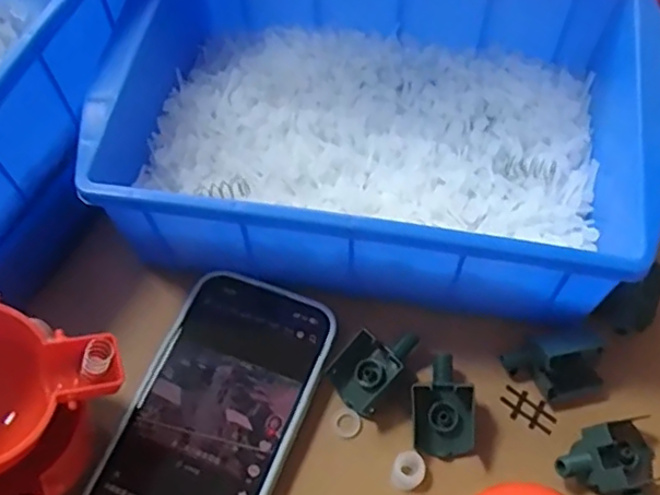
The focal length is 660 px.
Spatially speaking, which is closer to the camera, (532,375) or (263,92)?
(532,375)

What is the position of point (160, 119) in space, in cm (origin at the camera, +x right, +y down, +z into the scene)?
(-8.6, -6.4, 33.9)

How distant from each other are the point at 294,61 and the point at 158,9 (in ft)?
0.252

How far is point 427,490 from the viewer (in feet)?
0.932

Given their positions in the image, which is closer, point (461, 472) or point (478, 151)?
point (461, 472)

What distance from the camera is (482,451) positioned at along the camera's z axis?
0.959ft

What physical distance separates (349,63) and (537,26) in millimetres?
105

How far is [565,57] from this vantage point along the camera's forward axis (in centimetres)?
38.0

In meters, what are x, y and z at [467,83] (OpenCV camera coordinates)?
(0.077, -0.091, 0.377)

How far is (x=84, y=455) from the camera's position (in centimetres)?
26.3

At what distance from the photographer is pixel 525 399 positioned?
0.303 meters

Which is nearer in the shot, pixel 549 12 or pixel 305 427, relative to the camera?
pixel 305 427

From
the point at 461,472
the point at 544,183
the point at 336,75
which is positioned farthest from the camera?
the point at 336,75

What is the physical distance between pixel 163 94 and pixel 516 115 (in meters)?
0.187

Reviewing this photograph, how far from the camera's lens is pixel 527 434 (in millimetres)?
296

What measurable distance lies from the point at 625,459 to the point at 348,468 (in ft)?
0.393

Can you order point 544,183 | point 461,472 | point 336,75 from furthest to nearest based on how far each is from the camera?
point 336,75 → point 544,183 → point 461,472

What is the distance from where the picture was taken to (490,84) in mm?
375

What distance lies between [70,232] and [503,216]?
22.6cm

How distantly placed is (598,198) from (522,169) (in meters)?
0.039

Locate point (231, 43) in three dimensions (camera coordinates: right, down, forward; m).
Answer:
(-0.057, -0.117, 0.388)

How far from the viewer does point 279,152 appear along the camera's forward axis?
0.344 m

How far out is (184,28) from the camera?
0.366 meters
